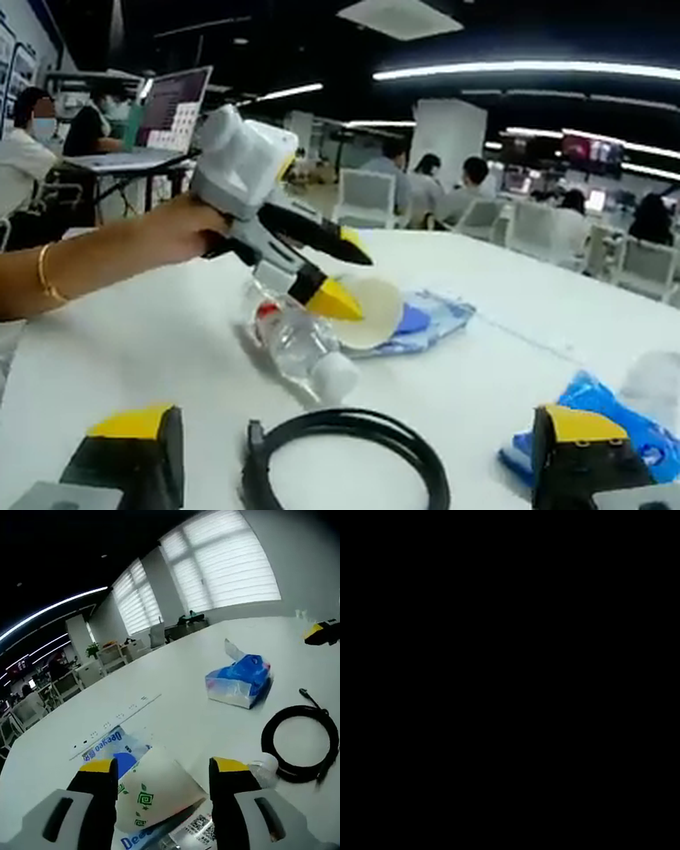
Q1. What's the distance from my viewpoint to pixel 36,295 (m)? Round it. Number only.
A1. 0.3

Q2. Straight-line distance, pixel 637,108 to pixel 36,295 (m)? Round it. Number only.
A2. 5.6

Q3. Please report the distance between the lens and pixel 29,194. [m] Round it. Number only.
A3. 1.4

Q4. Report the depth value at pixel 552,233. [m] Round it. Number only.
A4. 2.3

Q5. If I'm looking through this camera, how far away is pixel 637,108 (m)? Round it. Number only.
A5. 3.5

